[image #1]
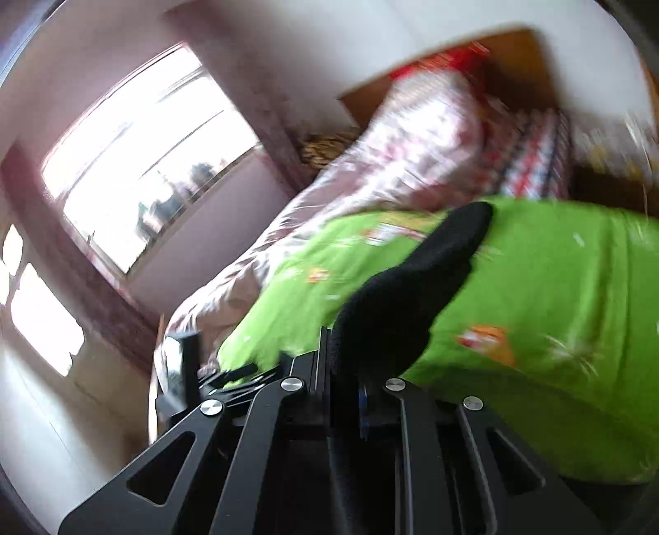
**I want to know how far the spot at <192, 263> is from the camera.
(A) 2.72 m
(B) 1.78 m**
(B)

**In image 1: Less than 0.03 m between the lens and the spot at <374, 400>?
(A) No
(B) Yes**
(A)

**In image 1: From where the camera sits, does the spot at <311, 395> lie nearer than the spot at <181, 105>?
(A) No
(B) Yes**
(B)

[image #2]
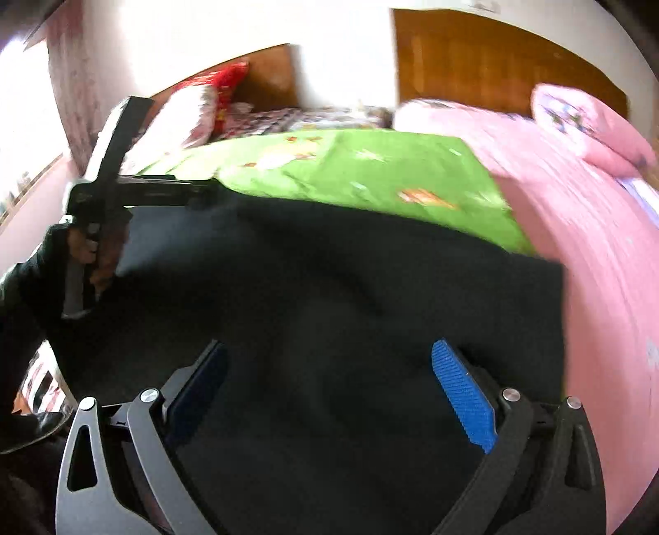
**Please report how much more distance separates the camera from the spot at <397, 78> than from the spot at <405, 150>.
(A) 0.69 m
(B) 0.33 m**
(A)

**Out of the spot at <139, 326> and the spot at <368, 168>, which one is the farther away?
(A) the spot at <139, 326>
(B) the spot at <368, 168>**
(B)

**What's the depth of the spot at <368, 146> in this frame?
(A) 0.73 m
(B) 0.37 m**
(B)

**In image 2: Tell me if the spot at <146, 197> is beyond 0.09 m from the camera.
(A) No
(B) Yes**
(B)

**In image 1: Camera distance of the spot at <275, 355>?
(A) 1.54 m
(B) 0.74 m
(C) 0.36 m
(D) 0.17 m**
(C)

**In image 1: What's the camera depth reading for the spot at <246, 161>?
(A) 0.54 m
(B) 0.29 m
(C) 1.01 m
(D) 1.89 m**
(D)

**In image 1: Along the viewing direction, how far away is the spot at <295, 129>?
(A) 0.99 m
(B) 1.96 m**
(B)

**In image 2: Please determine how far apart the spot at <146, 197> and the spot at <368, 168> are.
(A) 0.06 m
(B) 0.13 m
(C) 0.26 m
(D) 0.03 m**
(C)

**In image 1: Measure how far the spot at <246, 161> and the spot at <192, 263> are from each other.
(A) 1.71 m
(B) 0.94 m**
(B)

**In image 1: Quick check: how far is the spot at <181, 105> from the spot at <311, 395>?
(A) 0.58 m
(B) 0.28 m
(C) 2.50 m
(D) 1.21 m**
(C)

